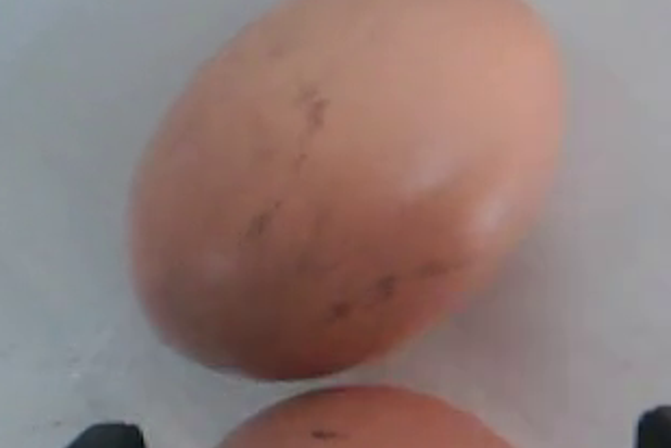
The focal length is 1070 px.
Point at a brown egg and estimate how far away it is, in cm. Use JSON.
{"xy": [348, 168], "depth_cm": 10.9}
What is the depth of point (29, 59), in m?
0.179
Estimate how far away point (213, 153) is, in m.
0.116
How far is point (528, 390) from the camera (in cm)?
14.8
